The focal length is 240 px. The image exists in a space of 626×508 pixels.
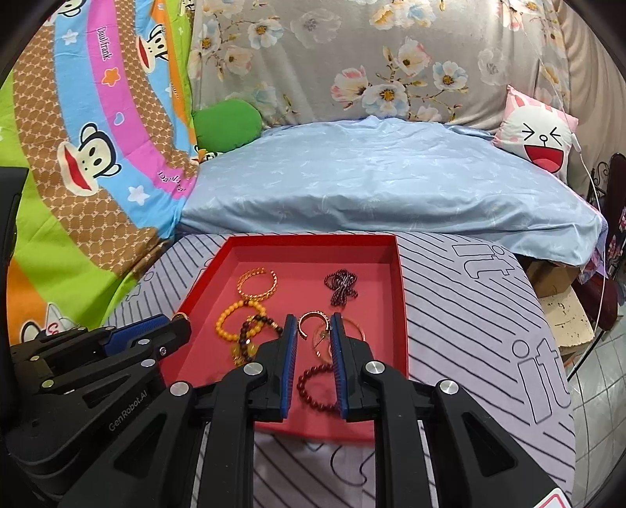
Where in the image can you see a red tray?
(397, 283)

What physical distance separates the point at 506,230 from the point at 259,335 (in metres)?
0.508

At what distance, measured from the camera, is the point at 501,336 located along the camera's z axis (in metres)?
0.206

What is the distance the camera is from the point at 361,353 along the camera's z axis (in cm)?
8.7

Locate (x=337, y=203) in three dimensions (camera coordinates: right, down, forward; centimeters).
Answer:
(4.3, -11.4, 45.1)

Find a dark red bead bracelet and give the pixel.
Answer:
(313, 385)

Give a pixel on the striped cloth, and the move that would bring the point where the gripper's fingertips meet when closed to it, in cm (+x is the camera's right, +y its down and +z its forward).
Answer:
[489, 313], offset (21.1, 2.5, 10.5)

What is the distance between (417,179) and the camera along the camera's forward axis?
0.475 m

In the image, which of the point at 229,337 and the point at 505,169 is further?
the point at 505,169

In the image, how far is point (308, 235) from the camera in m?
0.324

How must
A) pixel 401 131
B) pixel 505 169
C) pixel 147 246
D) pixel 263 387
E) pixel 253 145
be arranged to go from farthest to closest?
1. pixel 253 145
2. pixel 401 131
3. pixel 505 169
4. pixel 147 246
5. pixel 263 387

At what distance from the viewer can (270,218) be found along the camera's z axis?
49.4 cm

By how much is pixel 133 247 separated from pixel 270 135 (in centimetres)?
85.6

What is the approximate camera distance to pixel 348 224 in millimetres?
469

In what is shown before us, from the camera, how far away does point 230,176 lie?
638 mm

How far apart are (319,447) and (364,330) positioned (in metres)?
0.133

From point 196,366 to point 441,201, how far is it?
0.483 m

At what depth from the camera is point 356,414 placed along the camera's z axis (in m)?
0.063

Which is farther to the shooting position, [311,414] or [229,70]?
[229,70]

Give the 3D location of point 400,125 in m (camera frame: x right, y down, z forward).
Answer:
(0.386, -0.618, 0.912)
